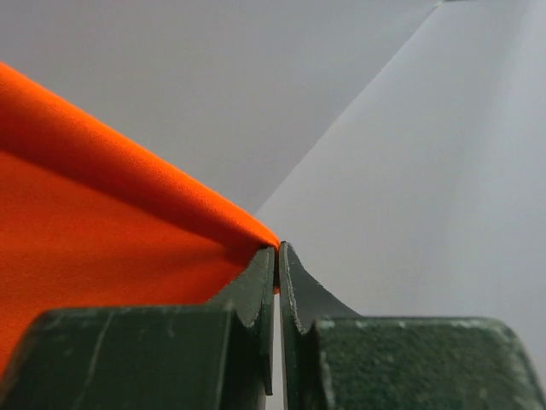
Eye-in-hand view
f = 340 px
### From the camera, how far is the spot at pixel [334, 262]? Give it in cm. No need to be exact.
58 centimetres

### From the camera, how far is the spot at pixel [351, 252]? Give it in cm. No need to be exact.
57 centimetres

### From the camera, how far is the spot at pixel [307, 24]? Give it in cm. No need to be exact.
55 centimetres

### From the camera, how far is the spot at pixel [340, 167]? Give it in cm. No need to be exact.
64 centimetres

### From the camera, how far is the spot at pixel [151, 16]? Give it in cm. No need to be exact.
48 centimetres

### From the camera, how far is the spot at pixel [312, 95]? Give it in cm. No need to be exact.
63 centimetres

